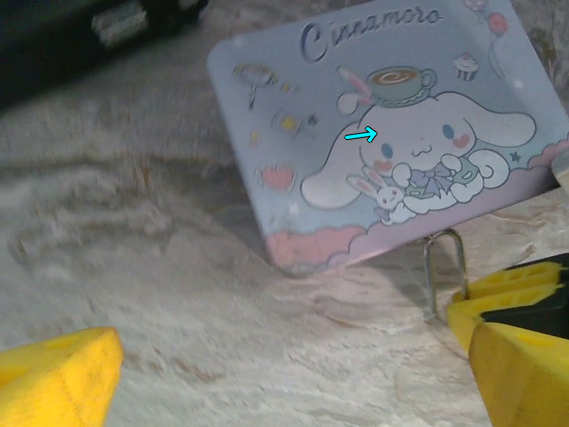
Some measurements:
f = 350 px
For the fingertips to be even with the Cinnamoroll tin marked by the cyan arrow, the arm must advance 10.6 centimetres.
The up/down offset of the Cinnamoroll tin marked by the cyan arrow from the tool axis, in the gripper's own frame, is 3.3 centimetres up.
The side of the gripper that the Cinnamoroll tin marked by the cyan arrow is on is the right.
